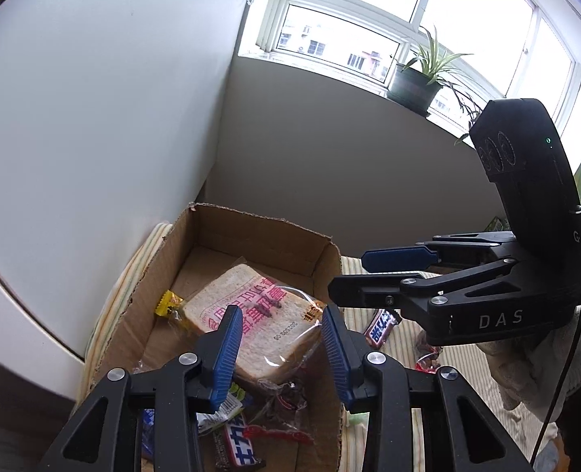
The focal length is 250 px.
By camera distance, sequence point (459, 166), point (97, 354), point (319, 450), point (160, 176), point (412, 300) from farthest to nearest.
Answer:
point (459, 166), point (160, 176), point (97, 354), point (319, 450), point (412, 300)

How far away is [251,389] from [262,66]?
0.629m

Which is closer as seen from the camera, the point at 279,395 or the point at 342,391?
the point at 342,391

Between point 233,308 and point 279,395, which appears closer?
point 233,308

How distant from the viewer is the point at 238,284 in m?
0.207

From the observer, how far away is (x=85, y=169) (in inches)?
5.24

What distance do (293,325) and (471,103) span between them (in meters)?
0.677

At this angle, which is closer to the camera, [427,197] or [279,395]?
[279,395]

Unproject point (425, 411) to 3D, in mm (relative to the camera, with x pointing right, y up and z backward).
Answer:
(46, -58, -59)

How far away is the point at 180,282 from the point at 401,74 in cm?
71.4

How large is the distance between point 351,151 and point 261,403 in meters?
0.650

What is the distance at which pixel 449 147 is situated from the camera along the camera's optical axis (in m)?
0.625

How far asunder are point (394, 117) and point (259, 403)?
694 millimetres

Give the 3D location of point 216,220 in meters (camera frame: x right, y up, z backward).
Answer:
(-0.080, 0.017, -0.262)

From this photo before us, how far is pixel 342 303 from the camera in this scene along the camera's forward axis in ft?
0.434

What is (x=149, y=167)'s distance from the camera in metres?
0.257

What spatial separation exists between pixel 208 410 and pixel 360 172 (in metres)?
0.723

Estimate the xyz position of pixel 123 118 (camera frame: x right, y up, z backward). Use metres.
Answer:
(-0.147, 0.107, -0.166)

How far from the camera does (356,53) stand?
1.049 metres

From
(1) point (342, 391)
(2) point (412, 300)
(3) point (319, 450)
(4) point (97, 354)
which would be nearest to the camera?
(1) point (342, 391)

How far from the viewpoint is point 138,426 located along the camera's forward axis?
0.052m

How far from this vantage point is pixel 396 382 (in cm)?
6.2

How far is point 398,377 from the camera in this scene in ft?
0.212
